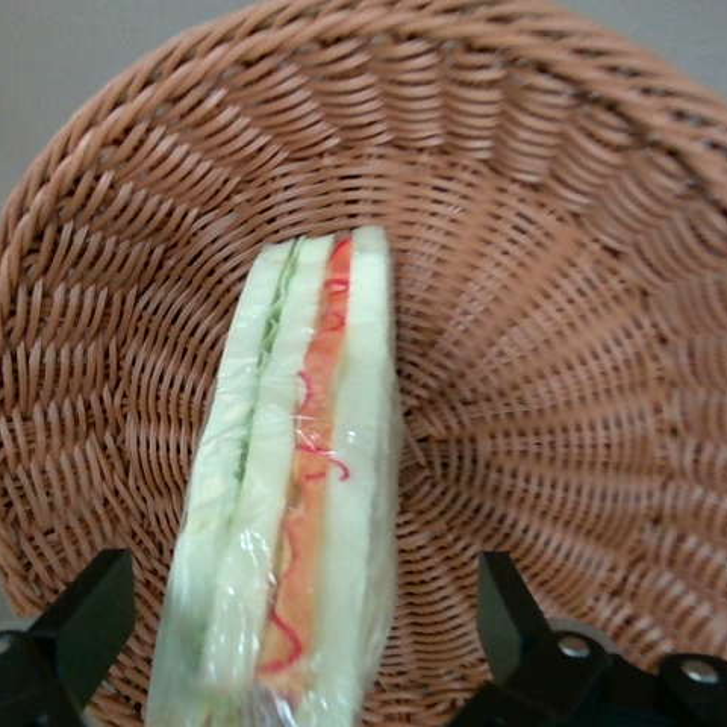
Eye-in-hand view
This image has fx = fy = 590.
To point right at the basket near (x=591, y=303), I need to shift 0.097 meters right and 0.068 meters up.
The fingertips would come level with the basket near (x=591, y=303) after a forward move of 0.056 meters.
